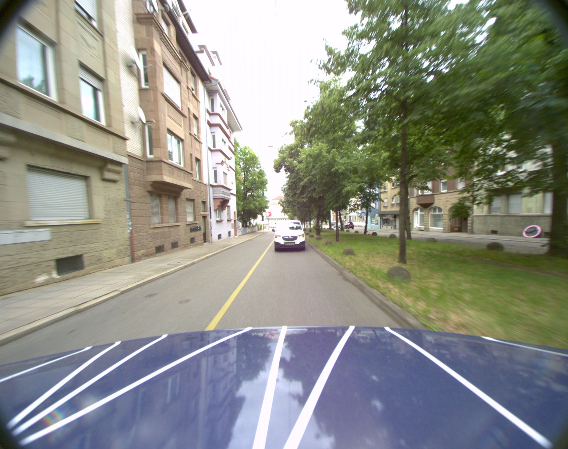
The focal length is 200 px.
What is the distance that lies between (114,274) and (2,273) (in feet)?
8.98

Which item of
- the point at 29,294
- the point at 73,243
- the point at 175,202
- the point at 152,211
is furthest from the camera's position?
the point at 175,202

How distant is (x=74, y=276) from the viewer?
6.27 metres

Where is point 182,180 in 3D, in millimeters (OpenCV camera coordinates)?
(-5860, -2611, 11413)

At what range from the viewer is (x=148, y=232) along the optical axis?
9.66m

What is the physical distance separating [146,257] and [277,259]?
6.25 metres

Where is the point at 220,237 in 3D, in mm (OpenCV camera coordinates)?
(-6767, 1092, 20809)

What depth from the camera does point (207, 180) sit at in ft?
56.6

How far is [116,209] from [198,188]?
25.6 feet

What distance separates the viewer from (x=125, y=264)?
27.2ft

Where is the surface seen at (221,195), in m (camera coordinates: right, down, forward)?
(-5.91, -2.86, 18.49)

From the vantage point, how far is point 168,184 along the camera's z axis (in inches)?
407

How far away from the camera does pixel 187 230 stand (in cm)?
1352

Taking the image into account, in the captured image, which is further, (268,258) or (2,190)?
(268,258)

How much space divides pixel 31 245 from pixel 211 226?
12.4 meters

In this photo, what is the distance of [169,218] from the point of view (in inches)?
462

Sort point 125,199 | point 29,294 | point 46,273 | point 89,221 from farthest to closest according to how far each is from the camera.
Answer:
point 125,199, point 89,221, point 46,273, point 29,294

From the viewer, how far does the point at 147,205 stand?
381 inches

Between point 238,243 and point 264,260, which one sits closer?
point 264,260

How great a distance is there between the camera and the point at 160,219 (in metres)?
10.8

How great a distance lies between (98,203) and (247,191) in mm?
31768

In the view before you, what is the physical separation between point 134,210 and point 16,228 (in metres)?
3.97

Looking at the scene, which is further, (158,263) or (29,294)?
(158,263)
